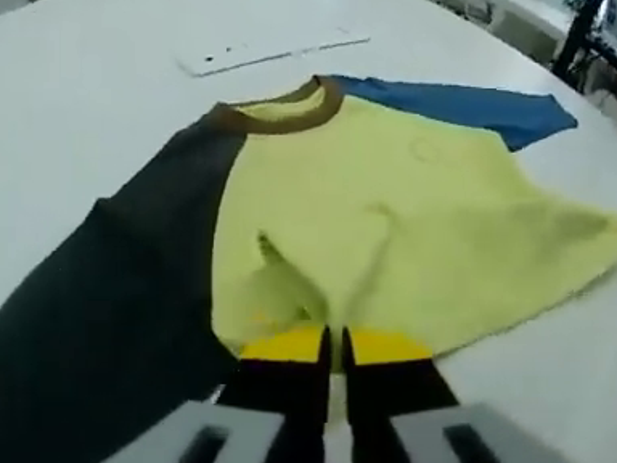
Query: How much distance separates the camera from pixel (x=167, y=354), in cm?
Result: Roughly 16.3 centimetres
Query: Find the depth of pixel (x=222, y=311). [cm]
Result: Roughly 18.2 centimetres
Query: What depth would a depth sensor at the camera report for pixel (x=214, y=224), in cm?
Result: Roughly 21.7 centimetres
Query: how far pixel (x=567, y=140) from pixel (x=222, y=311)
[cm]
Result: Roughly 51.7 centimetres
